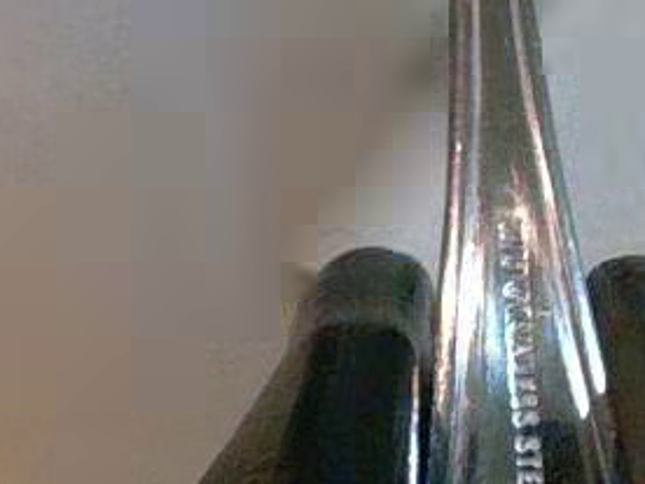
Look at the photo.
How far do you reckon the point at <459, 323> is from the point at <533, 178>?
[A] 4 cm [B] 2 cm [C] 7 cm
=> B
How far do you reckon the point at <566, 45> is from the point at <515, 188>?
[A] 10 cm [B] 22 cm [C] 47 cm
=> B
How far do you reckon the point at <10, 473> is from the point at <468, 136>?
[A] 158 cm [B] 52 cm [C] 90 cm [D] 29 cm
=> C
